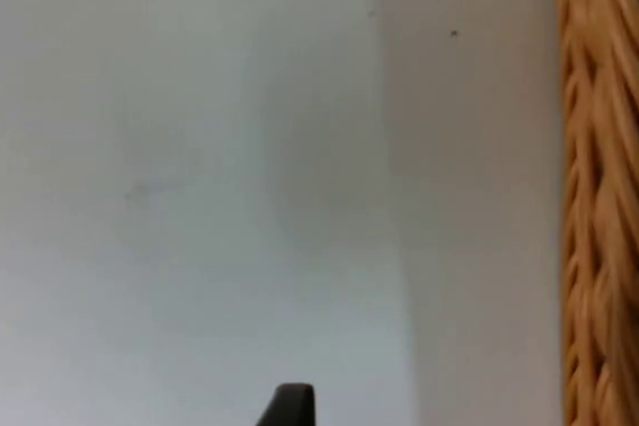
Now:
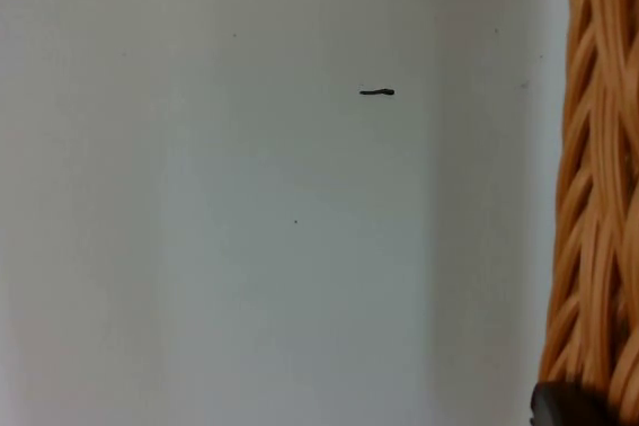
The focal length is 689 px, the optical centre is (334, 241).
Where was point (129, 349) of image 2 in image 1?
out of view
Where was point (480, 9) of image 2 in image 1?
out of view
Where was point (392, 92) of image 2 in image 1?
out of view
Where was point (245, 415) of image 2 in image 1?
out of view
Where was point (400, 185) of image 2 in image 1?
out of view
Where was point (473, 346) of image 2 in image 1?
out of view
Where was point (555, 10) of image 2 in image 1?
out of view
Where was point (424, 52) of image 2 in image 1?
out of view
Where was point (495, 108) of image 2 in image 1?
out of view
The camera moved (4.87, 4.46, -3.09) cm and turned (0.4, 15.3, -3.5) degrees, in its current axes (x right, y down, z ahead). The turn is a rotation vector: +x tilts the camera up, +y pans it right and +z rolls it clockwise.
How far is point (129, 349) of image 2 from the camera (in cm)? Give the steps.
Same point in image 1: out of view, so can't triangulate
Depth by eye ~ 24.4 cm
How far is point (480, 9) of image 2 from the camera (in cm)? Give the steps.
Same point in image 1: out of view, so can't triangulate
Depth by eye ~ 26.9 cm
